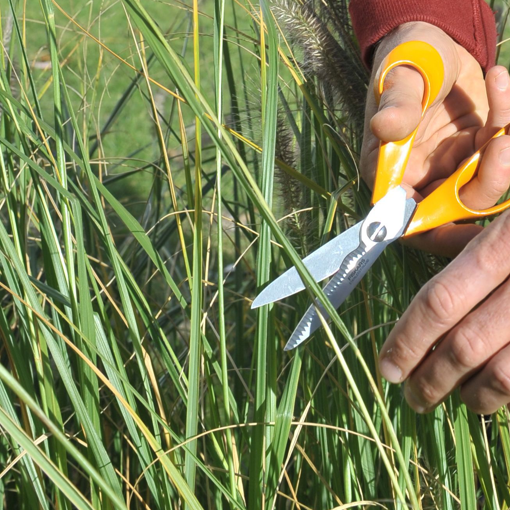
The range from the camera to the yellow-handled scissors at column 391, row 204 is 95 cm.
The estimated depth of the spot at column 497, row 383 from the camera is 85 cm.
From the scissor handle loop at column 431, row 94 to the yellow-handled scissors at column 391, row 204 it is 10 cm.
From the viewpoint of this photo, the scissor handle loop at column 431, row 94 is 101 cm away.
